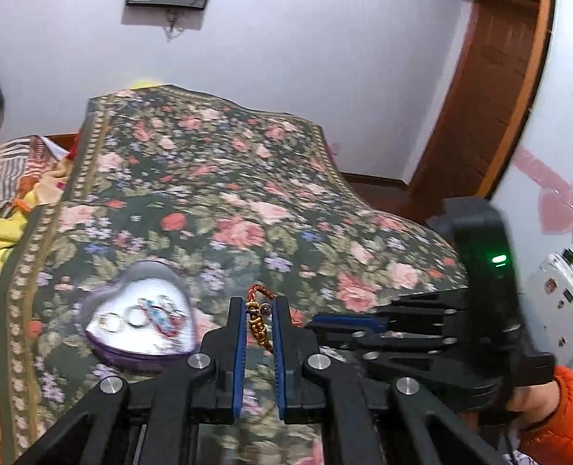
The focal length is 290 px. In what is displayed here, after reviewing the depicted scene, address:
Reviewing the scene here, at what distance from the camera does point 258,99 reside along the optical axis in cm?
151.8

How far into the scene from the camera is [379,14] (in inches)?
53.75

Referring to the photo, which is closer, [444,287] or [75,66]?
[444,287]

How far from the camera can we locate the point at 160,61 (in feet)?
3.790

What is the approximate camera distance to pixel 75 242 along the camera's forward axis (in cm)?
25.1

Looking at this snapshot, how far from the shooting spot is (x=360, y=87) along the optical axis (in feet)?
5.550

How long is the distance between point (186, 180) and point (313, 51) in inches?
54.04

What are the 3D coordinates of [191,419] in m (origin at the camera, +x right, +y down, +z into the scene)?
(-0.023, 0.048, 0.058)

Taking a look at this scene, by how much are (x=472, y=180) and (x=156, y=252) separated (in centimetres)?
207.7

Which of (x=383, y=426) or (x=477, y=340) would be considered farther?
(x=477, y=340)

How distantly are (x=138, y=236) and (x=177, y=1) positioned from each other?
129.1 centimetres

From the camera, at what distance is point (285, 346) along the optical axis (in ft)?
0.285

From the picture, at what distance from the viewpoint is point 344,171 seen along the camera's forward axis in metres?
2.140

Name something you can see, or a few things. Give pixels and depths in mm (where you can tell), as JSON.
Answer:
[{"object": "wooden door", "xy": [488, 88]}, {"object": "dark floral bedspread", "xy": [214, 214], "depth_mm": 338}]

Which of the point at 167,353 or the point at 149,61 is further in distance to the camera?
the point at 149,61

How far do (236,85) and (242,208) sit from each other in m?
1.315

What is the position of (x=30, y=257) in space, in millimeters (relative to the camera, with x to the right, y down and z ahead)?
(-280, 27, 220)

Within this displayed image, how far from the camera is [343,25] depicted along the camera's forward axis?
1361 millimetres
